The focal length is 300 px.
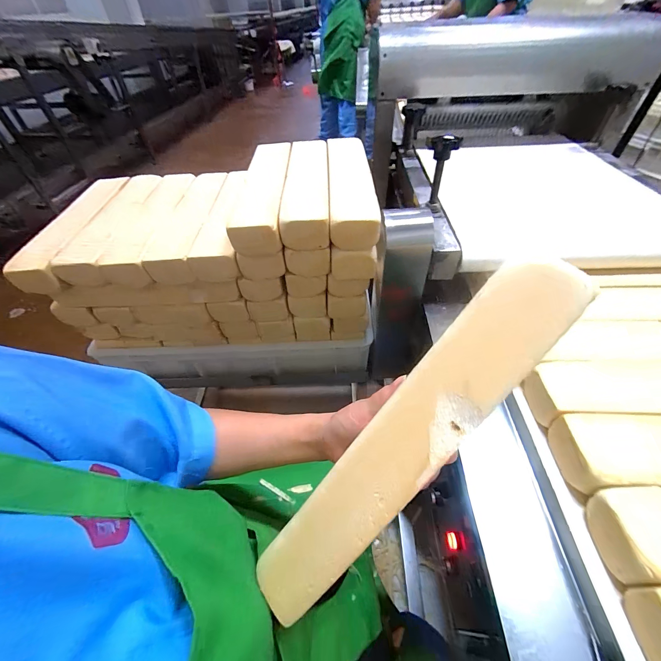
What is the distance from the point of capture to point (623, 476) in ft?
1.009

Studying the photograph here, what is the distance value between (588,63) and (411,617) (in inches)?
50.36

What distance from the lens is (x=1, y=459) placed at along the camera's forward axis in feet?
0.577

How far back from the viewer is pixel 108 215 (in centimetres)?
60.4

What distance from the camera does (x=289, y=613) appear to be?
255mm

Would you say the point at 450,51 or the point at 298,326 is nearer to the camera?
the point at 298,326

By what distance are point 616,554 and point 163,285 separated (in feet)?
2.263

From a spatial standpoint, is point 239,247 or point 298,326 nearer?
point 239,247

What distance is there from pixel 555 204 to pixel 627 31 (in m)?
0.375

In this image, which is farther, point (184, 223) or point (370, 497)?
point (184, 223)

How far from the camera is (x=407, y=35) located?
71.8 cm

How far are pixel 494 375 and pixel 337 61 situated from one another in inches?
96.42

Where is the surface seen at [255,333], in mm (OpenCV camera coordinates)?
(-162, 6, 648)

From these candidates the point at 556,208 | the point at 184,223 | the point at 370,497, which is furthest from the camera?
the point at 556,208

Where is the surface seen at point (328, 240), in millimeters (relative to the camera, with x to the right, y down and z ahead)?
(-4, -140, 469)

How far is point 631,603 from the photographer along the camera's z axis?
27.6 centimetres

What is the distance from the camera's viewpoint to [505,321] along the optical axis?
19.7cm

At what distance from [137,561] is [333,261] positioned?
428mm

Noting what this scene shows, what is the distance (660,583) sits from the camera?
25.2 centimetres

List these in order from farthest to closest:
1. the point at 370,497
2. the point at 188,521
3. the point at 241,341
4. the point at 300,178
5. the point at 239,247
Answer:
the point at 300,178 → the point at 241,341 → the point at 239,247 → the point at 188,521 → the point at 370,497

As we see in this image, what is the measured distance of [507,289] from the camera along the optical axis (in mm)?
195

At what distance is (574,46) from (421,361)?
984mm

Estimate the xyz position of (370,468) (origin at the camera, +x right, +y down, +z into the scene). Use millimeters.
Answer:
(31, 107, 232)
